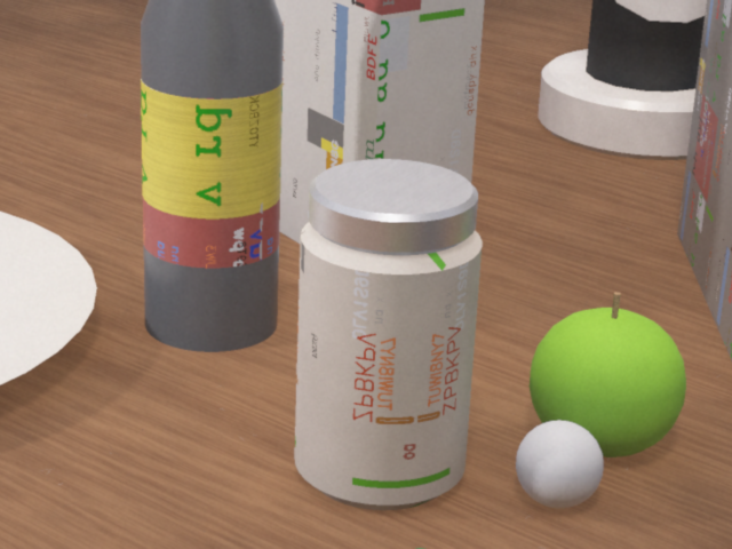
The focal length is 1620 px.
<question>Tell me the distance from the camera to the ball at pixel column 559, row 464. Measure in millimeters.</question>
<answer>581 millimetres</answer>
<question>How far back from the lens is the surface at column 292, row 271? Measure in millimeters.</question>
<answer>790 millimetres</answer>
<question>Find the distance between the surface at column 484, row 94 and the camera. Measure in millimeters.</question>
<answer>1073 millimetres</answer>
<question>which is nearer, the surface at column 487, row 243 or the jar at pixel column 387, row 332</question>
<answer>the jar at pixel column 387, row 332</answer>
